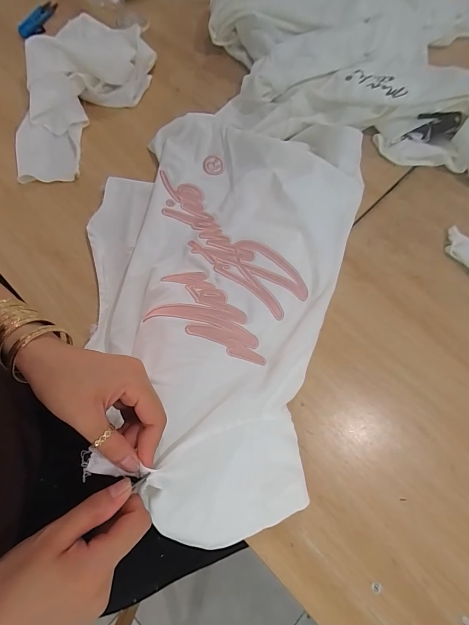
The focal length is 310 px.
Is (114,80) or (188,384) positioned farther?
(114,80)

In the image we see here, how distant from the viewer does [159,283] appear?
404mm

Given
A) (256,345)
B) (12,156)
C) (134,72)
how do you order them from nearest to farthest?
(256,345)
(12,156)
(134,72)

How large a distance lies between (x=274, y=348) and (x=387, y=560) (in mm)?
260

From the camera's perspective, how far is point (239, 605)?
0.90m

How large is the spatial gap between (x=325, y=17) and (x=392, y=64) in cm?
14.8

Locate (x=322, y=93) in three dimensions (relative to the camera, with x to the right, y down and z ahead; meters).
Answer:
(0.135, -0.351, 0.550)

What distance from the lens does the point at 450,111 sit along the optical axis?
1.675 ft

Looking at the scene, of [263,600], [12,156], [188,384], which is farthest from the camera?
[263,600]

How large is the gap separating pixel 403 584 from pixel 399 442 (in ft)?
0.48

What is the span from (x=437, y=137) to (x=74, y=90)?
1.984ft

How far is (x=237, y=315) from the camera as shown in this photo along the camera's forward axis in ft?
1.24

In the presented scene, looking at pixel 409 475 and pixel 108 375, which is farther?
pixel 409 475

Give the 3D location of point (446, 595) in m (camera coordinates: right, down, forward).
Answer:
(0.220, 0.301, 0.328)

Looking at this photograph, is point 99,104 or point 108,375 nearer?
point 108,375

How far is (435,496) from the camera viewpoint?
367 millimetres

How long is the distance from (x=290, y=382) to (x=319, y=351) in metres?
0.08

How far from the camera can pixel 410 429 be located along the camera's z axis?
0.40 metres

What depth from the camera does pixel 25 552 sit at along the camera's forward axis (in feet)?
0.56

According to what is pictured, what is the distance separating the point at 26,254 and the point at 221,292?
1.013 ft

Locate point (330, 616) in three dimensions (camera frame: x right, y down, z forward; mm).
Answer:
(96, 316, 305)

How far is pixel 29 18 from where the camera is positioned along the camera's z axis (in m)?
0.64

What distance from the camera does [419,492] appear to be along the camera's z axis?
0.37 m
